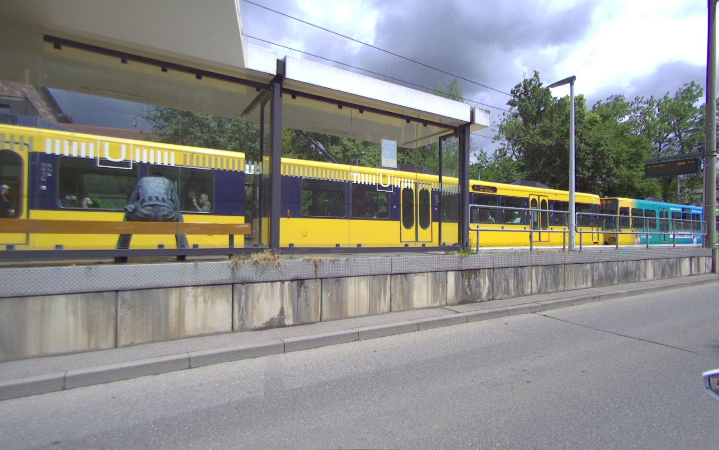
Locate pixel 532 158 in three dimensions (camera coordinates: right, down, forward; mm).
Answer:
(13765, -5345, 29849)

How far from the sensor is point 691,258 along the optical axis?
40.2 ft

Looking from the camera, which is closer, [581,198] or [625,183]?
[581,198]

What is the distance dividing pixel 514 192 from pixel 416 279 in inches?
466

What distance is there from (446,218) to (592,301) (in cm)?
694

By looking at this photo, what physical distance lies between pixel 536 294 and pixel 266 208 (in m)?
5.54

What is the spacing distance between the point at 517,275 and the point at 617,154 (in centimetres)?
3039

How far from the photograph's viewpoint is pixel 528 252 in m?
7.67

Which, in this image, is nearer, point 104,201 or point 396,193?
point 104,201

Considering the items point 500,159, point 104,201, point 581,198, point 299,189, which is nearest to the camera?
point 104,201

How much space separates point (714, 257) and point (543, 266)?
32.8 feet

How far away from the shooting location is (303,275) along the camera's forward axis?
5049mm

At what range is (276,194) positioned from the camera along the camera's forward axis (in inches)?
190

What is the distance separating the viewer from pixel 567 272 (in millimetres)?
8431

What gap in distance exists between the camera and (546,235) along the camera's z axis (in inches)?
683

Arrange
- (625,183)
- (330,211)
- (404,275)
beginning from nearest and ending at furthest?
(404,275) < (330,211) < (625,183)

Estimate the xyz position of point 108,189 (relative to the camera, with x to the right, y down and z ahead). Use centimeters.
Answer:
(-274, -40, 398)

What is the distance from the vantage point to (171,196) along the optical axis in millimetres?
4659

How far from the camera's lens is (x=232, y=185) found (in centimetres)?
981

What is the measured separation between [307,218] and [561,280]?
683cm

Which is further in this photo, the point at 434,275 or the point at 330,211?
the point at 330,211

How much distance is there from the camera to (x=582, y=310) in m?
6.66

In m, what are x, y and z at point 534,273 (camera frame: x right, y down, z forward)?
(3.63, 0.93, 7.77)
